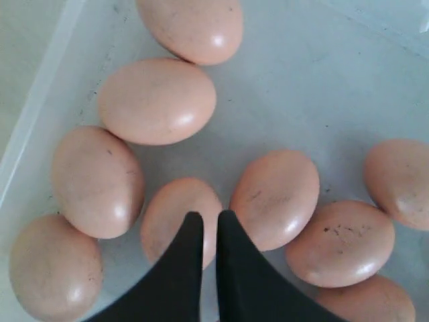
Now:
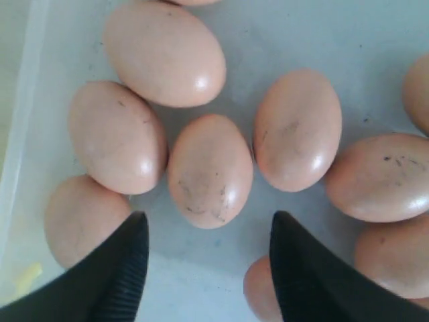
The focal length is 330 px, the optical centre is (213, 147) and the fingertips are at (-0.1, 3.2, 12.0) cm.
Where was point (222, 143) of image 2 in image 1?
[198, 203]
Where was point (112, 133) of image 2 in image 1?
[95, 179]
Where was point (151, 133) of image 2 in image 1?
[132, 183]
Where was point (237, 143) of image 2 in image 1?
[213, 205]
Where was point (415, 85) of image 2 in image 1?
[373, 167]
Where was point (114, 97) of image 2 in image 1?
[103, 145]
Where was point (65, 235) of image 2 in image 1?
[31, 275]
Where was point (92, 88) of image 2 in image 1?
[83, 133]
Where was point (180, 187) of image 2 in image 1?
[151, 236]
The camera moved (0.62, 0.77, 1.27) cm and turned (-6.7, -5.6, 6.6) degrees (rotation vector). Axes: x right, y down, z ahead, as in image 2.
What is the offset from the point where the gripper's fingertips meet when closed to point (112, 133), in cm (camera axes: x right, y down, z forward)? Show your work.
Match in image 1: (95, 179)
Lens distortion: small
Without the rotation = (95, 179) rotated by (6.7, 5.6, -6.6) degrees = (133, 151)
Shift in x = 133 - 112 = 21 px
Pixels from centre = 133 - 213 = -80 px
Depth = (focal length × move right - pixels from centre × move ahead) / shift = (330 × 0.62 - (-80) × 1.27) / 21 = (204.6 - (-101.6)) / 21 = 306.2 / 21 = 14.6 cm
Right of the camera = (x - centre x) × depth / focal length = (112 - 213) × 14.6 / 330 = -4.5 cm
Down from the camera = (y - centre y) × depth / focal length = (133 - 147) × 14.6 / 330 = -0.6 cm
From the fingertips = (right, down, depth) - fingertips = (-4.5, -0.6, 14.6) - (-0.1, 3.2, 12.0) = (-4.4, -3.8, 2.6) cm
Between the fingers? no
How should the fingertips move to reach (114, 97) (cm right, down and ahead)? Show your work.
Match in image 1: (103, 145)
Lens distortion: small
Without the rotation = (103, 145) rotated by (6.7, 5.6, -6.6) degrees = (136, 117)
Shift in x = 136 - 114 = 22 px
Pixels from centre = 136 - 213 = -77 px
Depth = (focal length × move right - pixels from centre × move ahead) / shift = (330 × 0.62 - (-77) × 1.27) / 22 = (204.6 - (-97.79)) / 22 = 302.39 / 22 = 13.7 cm
Right of the camera = (x - centre x) × depth / focal length = (114 - 213) × 13.7 / 330 = -4.1 cm
Down from the camera = (y - centre y) × depth / focal length = (97 - 147) × 13.7 / 330 = -2.1 cm
From the fingertips = (right, down, depth) - fingertips = (-4.1, -2.1, 13.7) - (-0.1, 3.2, 12.0) = (-4.0, -5.3, 1.7) cm
Between the fingers? no
